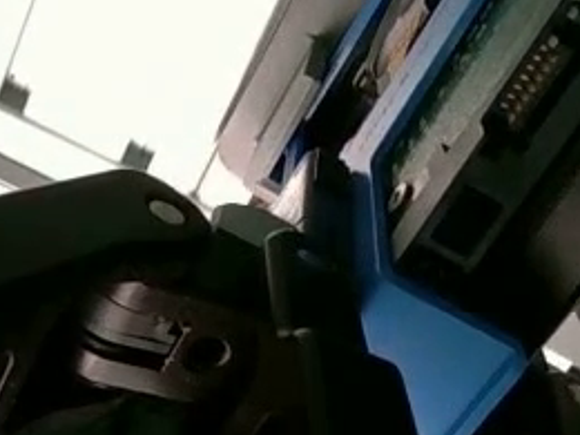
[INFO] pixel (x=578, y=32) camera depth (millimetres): 114
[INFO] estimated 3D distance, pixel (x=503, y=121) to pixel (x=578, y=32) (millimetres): 15
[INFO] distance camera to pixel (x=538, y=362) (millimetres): 129
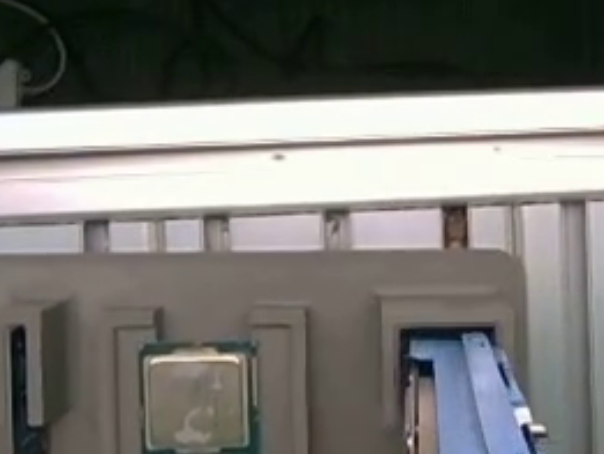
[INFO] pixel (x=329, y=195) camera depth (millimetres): 309
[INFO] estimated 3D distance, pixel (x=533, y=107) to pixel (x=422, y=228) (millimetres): 55
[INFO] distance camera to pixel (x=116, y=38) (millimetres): 1159
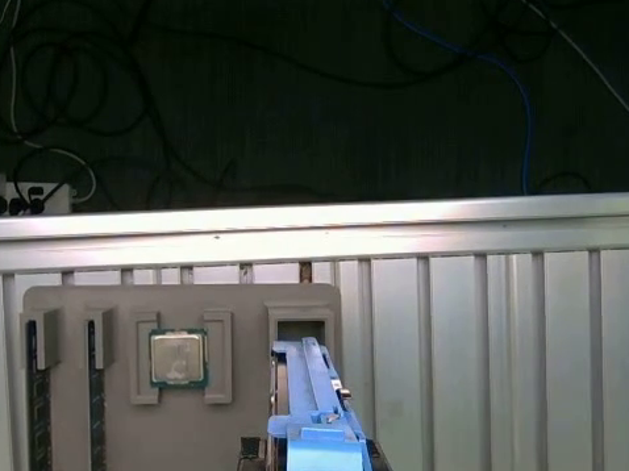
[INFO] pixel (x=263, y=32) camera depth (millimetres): 1192
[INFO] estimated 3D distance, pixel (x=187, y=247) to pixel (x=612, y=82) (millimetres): 1270
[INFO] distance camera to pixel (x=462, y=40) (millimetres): 1238
